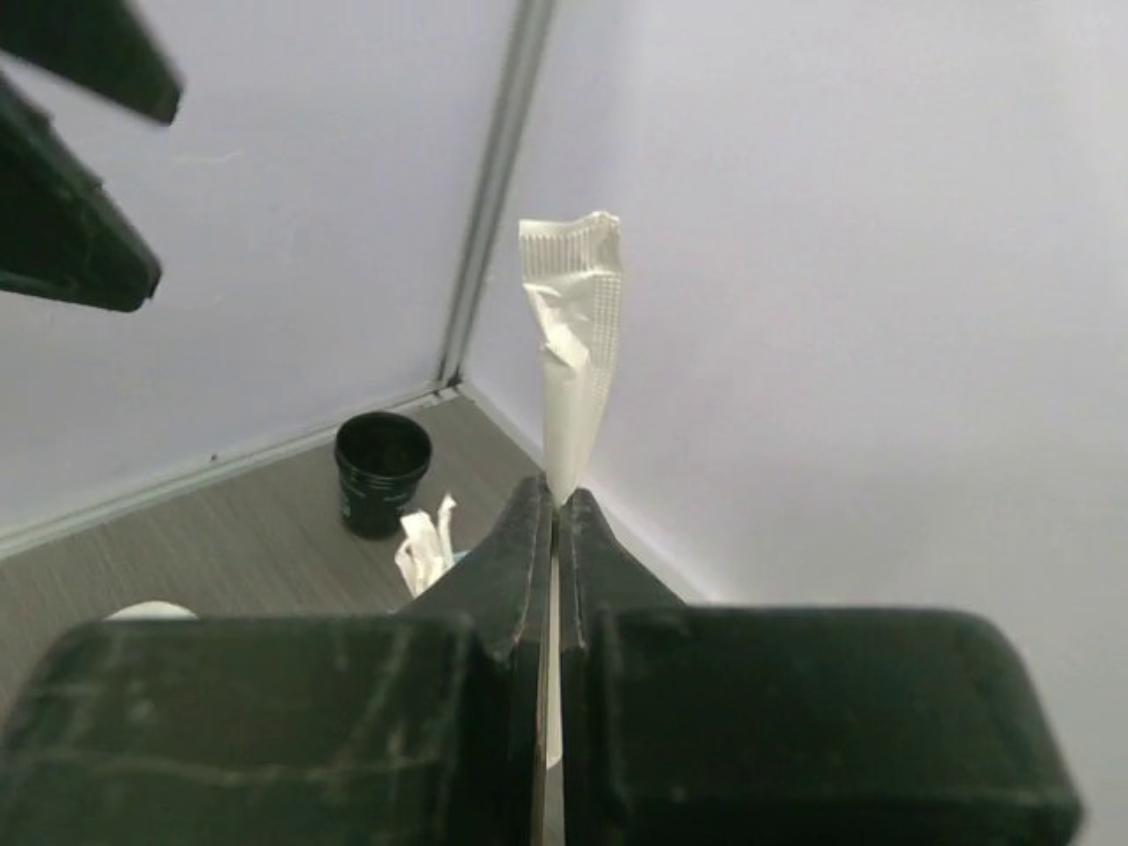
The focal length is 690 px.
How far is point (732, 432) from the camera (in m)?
0.685
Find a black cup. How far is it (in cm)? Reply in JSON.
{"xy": [381, 445], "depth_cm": 68.6}
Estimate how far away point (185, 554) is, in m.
0.613
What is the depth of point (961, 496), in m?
0.552
